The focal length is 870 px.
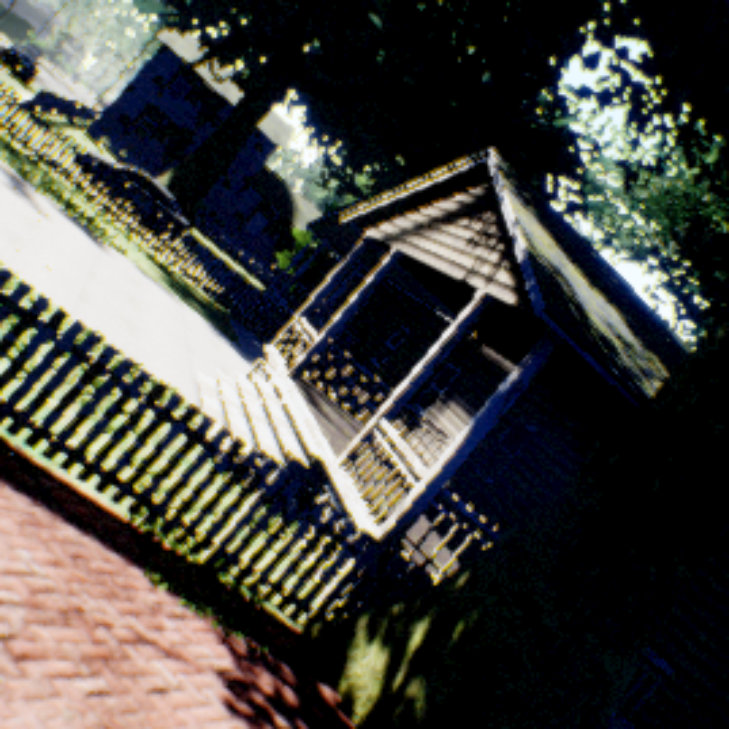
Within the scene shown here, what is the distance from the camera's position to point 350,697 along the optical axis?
8762 mm

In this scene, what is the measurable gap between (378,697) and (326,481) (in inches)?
197

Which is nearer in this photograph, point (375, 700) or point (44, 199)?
point (375, 700)

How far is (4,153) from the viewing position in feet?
77.3

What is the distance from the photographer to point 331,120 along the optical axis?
47269mm

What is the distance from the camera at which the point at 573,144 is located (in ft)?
131

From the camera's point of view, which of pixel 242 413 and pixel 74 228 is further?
pixel 74 228

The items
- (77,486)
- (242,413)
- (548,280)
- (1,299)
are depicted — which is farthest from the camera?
(242,413)

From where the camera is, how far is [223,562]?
9213 mm

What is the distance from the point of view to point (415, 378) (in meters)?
13.0

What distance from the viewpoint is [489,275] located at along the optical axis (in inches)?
518

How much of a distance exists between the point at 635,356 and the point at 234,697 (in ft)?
23.7

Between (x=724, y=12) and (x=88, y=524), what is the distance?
1128 cm

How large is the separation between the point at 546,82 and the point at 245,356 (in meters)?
16.4

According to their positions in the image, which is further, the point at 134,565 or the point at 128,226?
the point at 128,226

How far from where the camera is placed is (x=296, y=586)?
31.1 feet

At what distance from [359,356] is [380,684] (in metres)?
22.2

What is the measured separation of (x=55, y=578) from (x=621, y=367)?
273 inches

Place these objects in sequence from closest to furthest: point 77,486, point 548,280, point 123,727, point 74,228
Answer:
point 123,727 → point 77,486 → point 548,280 → point 74,228

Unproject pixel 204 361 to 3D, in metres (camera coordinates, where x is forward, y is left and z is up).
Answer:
(19.11, 3.38, 0.10)

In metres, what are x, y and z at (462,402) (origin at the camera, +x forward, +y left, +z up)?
(22.44, -2.61, -0.94)

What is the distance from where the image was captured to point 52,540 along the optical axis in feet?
24.3

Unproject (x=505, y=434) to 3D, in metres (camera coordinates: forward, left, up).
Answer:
(19.80, -3.30, -1.58)
